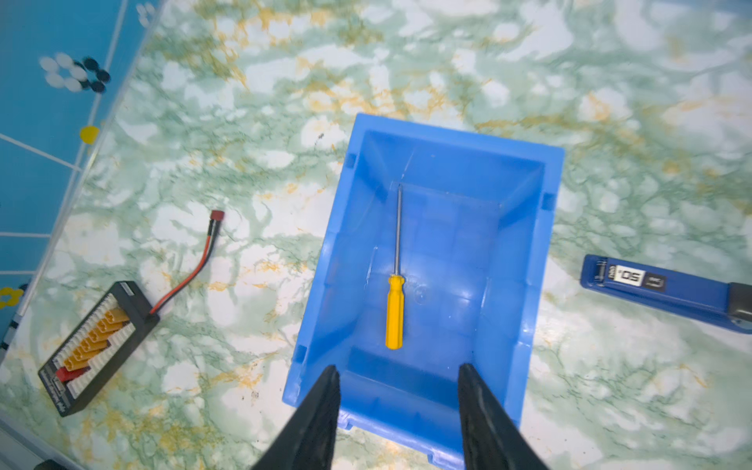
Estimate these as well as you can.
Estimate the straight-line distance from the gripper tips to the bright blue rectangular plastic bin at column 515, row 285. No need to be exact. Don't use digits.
Fourteen centimetres.

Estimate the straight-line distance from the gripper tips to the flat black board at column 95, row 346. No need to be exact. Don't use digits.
Forty-two centimetres.

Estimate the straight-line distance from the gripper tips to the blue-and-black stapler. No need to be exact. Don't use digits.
Twenty-six centimetres.

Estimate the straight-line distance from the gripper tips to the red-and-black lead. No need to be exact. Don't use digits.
Thirty-two centimetres.

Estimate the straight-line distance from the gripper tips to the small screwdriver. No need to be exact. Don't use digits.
Eighteen centimetres.

